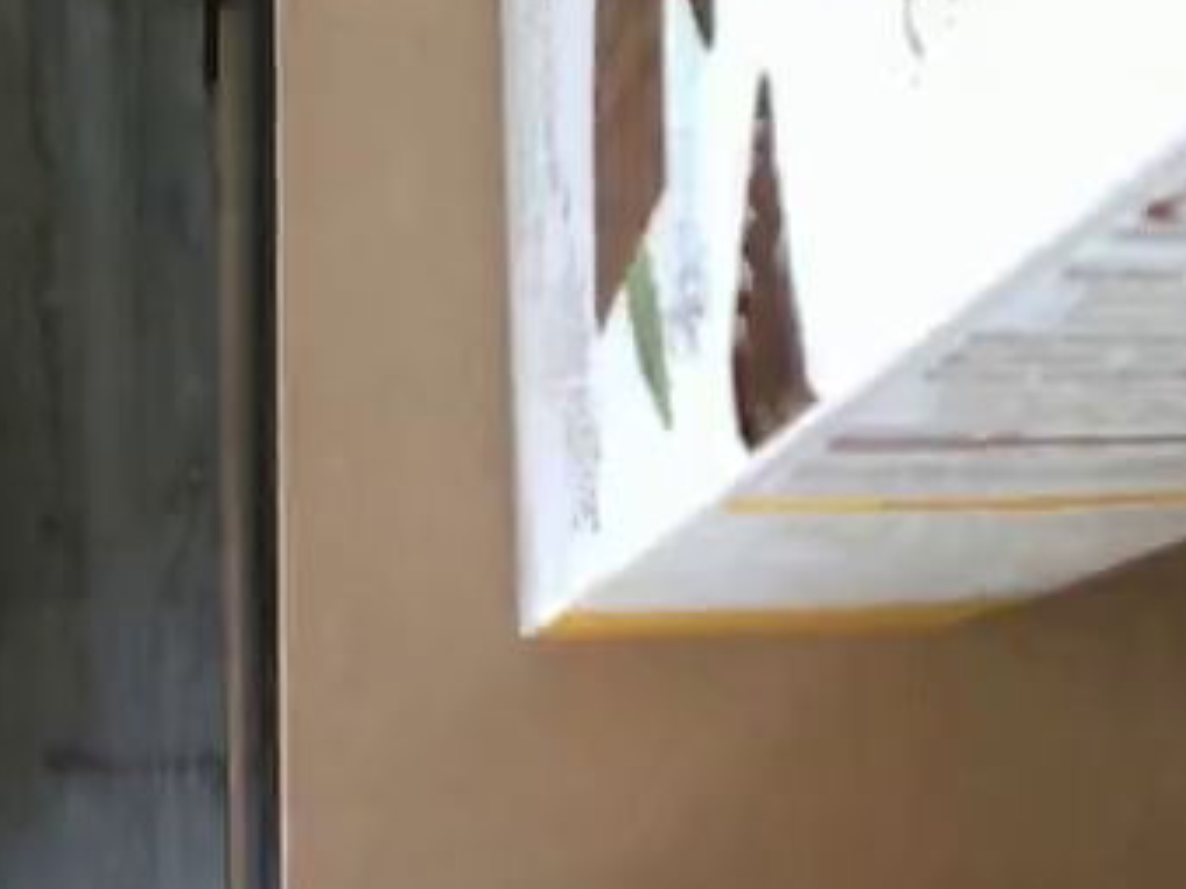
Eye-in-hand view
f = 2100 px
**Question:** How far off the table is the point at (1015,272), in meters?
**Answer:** It's 0.156 m up.

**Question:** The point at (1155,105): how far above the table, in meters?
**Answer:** Its height is 0.175 m.

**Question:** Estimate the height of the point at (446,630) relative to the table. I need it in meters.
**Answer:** Its height is 0.000 m.

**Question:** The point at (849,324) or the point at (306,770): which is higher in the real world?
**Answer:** The point at (849,324) is higher.

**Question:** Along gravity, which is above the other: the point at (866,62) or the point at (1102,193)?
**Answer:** The point at (1102,193) is higher.

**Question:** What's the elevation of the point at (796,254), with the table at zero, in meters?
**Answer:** It's 0.129 m up.

